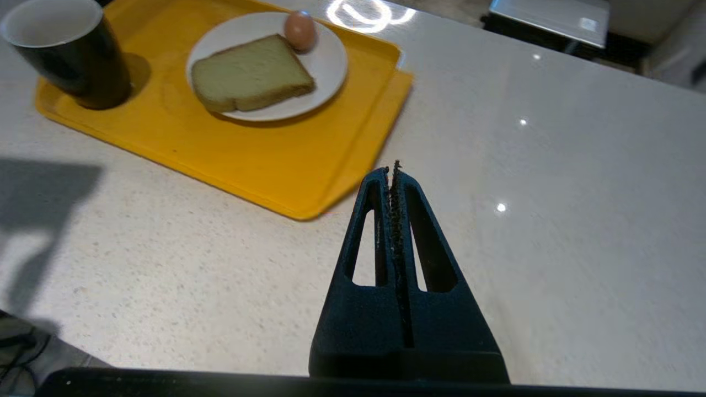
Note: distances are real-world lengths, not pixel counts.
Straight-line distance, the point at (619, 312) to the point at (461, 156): 22.8 cm.
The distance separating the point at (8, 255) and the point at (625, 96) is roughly 76.4 cm.
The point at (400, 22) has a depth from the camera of 55.2 cm.
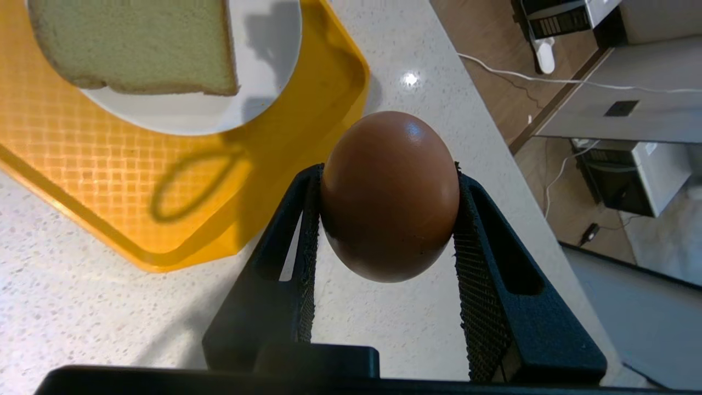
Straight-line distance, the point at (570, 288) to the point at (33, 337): 76.9 cm.
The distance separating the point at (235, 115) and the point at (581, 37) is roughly 202.5 cm.
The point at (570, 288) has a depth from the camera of 64.6 cm.
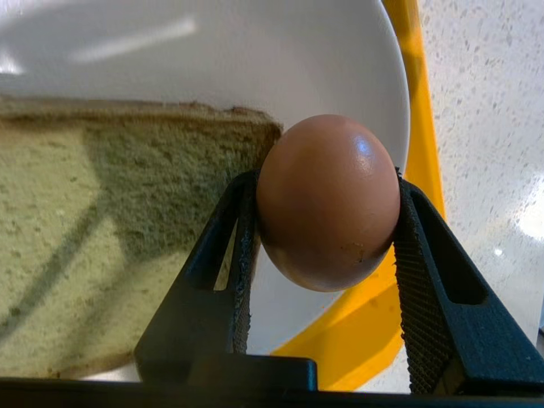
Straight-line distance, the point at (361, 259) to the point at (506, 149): 17.2 cm.
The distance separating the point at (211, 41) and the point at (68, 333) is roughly 10.6 cm.
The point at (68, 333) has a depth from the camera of 12.5 cm.
